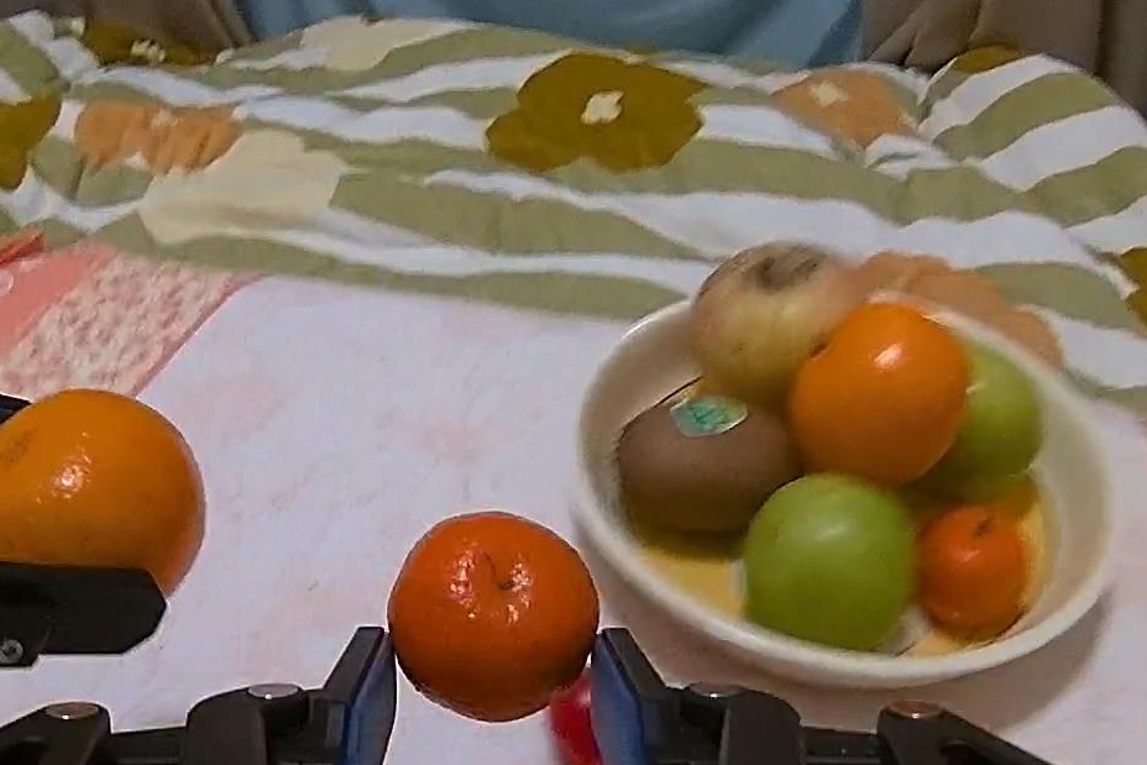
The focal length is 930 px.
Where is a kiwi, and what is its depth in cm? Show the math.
Pixel: (702, 460)
Endpoints: (701, 536), (716, 396)
Size in the image = sqrt((716 - 701)^2 + (536 - 396)^2) = 141 px
Real size ≈ 4.6 cm
Distance from the camera = focal length * real size / size in the image = 930 * 4.6 / 141 = 30.3 cm
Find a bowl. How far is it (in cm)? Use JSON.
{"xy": [647, 365], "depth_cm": 35.2}
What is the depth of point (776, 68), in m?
1.222
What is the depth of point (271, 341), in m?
0.427
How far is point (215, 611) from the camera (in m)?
0.300
